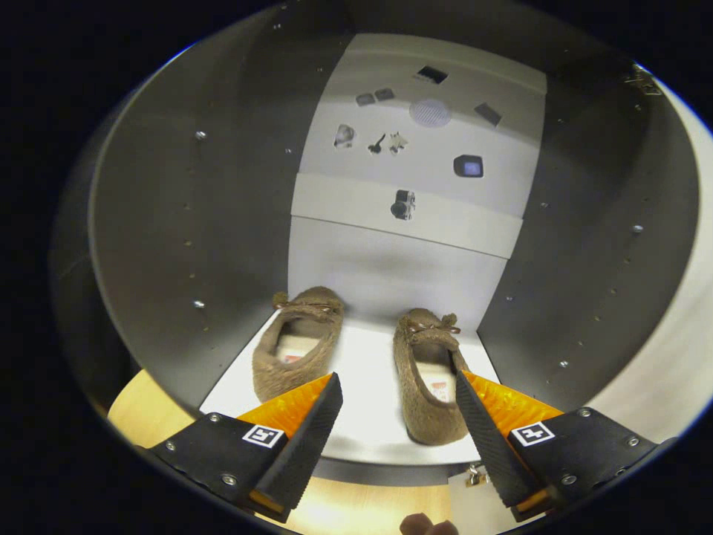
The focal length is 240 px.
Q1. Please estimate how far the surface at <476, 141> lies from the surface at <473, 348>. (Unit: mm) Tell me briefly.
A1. Roughly 354 mm.

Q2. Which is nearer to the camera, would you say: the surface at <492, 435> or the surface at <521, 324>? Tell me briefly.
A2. The surface at <492, 435>, by the look of it.

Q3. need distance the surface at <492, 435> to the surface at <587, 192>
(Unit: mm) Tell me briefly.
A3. Around 257 mm, point to point.

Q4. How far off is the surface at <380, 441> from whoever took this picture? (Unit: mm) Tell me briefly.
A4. Somewhere near 172 mm.

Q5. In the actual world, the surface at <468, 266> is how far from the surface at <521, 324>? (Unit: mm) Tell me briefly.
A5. It comes to 125 mm.

